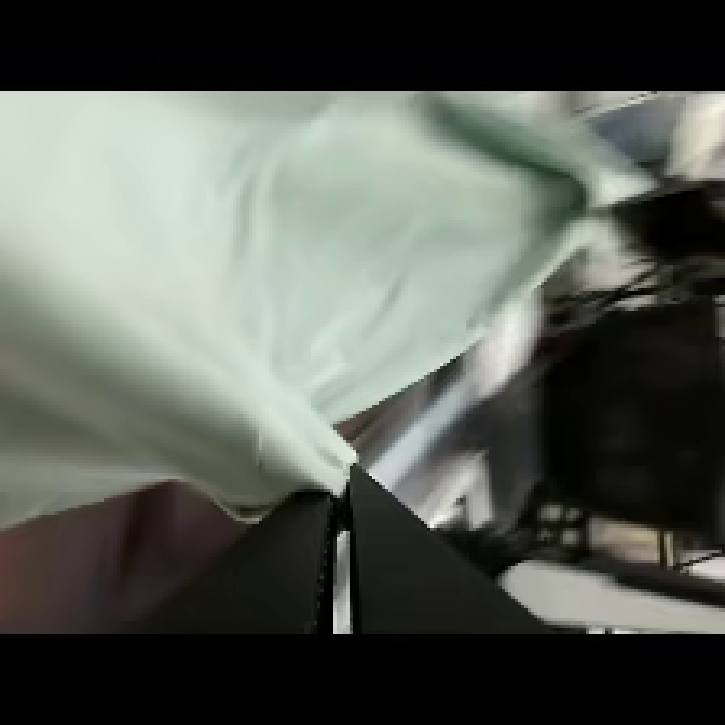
**What is the true 3D distance from the point at (493, 545) to the point at (89, 529)?
Options: 267 mm | 438 mm**
438 mm

**Measure the straight-line distance from the point at (519, 503) to the point at (357, 451).
Options: 277 mm | 961 mm | 1788 mm | 516 mm**
516 mm

**What's the range from the camera to the point at (105, 590)?
Options: 719 mm | 439 mm | 268 mm | 164 mm**
439 mm

**What's the distance from my viewpoint to the point at (357, 451)?
Options: 407 mm | 713 mm**
713 mm

**Guess how far the point at (189, 551) is from the lens.
Options: 1681 mm | 509 mm | 925 mm**
509 mm

**what depth is the point at (89, 529) at
Options: 429 mm | 622 mm**
429 mm

**Need to know if the point at (121, 616) is further from the camera than the point at (493, 545).
Options: Yes | No**
No

**Give the depth of the point at (519, 503) relative to the camera.
Options: 2299 mm | 1149 mm**
1149 mm

